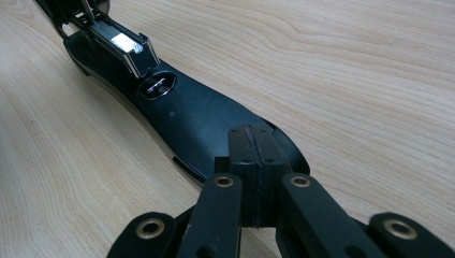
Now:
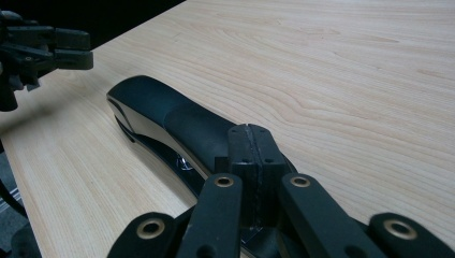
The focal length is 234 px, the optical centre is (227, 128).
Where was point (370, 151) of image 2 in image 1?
[383, 79]
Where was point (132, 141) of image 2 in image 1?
[86, 74]
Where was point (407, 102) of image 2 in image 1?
[430, 24]
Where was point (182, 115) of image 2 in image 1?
moved
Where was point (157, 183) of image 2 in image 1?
[113, 120]
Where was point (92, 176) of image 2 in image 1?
[33, 115]
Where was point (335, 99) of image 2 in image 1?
[339, 23]
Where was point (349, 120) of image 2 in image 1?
[356, 46]
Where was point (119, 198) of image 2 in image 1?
[64, 138]
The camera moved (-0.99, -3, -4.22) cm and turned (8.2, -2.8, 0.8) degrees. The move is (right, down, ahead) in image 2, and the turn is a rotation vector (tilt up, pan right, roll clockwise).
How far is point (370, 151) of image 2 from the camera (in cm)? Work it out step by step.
Match in image 1: (383, 79)
Lens distortion: small
Without the rotation = (383, 79) rotated by (-8.2, 2.8, -0.8) degrees = (396, 110)
Parallax in y = 110 - 151 = -41 px
Pixels from centre = 110 - 128 = -18 px
Depth = (focal length * move down - pixels from centre * move ahead) / parallax = (234 * (-3) - (-18) * (-4.22)) / (-41) = (-702 - 75.96) / (-41) = -777.96 / (-41) = 19.0 cm
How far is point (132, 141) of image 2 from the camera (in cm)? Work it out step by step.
Match in image 1: (86, 74)
Lens distortion: small
Without the rotation = (86, 74) rotated by (-8.2, 2.8, -0.8) degrees = (103, 111)
Parallax in y = 111 - 141 = -30 px
Pixels from centre = 111 - 128 = -17 px
Depth = (focal length * move down - pixels from centre * move ahead) / parallax = (234 * (-3) - (-17) * (-4.22)) / (-30) = (-702 - 71.74) / (-30) = -773.74 / (-30) = 25.8 cm
